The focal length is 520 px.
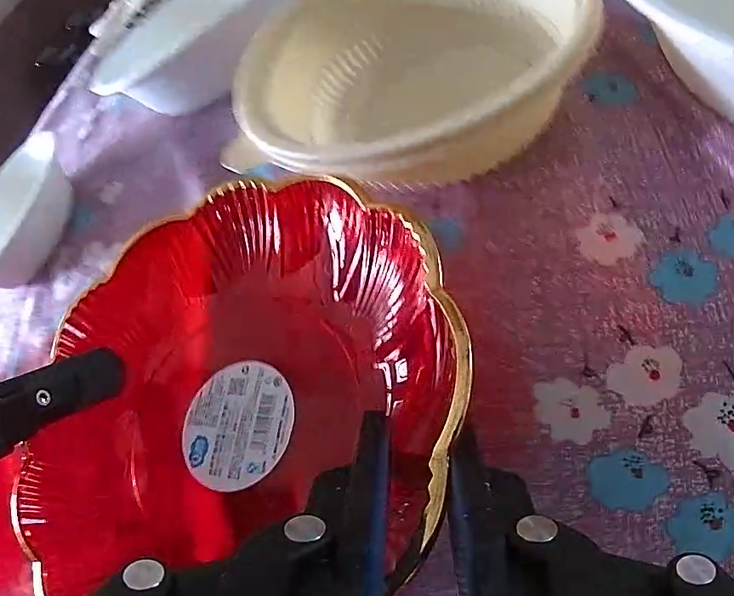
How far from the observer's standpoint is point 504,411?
5.69 inches

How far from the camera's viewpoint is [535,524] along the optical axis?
7.8 cm

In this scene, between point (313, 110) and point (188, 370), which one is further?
point (313, 110)

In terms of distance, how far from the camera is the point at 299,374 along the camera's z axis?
16.4 cm

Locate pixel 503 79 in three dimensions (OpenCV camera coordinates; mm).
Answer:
(57, -93, 203)

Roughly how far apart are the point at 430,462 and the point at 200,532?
0.095m

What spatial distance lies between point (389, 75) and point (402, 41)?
1.9 centimetres

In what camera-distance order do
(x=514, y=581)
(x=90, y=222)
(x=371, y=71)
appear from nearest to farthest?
(x=514, y=581), (x=371, y=71), (x=90, y=222)

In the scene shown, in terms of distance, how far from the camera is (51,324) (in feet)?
0.909

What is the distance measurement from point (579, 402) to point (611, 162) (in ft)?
0.284

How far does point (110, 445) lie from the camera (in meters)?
0.173

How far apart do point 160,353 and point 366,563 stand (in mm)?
140

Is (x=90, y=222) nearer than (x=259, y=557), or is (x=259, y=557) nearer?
(x=259, y=557)

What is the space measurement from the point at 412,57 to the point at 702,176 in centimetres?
14.6

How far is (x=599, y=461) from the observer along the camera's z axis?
0.126m

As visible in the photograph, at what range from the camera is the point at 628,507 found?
0.117 metres

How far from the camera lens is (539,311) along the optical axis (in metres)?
0.153

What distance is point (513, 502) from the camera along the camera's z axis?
3.37 inches

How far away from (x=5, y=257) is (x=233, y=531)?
0.800 feet

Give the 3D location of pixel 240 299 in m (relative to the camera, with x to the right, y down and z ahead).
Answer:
(-0.046, 0.001, 0.186)

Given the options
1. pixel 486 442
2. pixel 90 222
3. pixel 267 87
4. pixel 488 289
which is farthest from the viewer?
pixel 90 222

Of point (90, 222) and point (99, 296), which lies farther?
point (90, 222)

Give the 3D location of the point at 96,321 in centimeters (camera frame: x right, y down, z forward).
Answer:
(-10.2, 0.9, 17.8)
